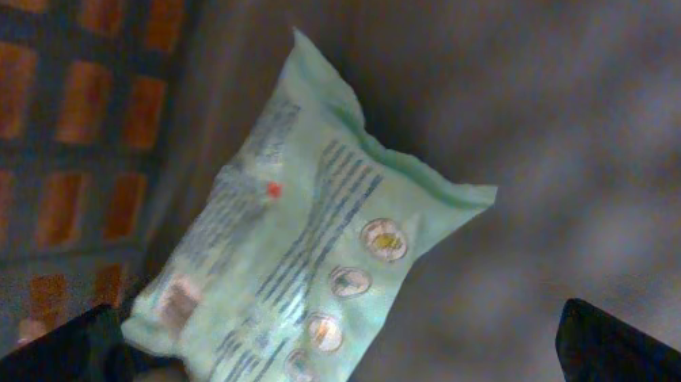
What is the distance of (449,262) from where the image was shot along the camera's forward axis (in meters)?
0.172

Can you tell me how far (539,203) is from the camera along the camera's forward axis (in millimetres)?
160

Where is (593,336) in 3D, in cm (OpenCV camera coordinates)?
(4.6, 2.6, 8.0)

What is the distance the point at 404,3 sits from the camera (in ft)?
0.559

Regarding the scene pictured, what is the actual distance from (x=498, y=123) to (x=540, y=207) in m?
0.034

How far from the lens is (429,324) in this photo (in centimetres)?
17.7

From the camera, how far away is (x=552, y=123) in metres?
0.156

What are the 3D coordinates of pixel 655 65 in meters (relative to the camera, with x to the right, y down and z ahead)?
(0.106, -0.042, 0.144)

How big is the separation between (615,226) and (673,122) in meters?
0.039

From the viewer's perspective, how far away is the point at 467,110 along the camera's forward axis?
16.5cm

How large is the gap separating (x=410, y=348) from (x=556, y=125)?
0.339ft

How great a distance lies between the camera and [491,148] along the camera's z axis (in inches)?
6.41

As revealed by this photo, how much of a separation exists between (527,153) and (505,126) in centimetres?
1.3

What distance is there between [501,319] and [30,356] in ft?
0.483

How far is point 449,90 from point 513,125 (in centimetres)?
2.7

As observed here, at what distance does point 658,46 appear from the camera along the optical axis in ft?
0.471

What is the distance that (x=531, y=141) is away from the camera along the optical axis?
0.521ft

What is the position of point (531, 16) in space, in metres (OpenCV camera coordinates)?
(0.070, -0.064, 0.157)
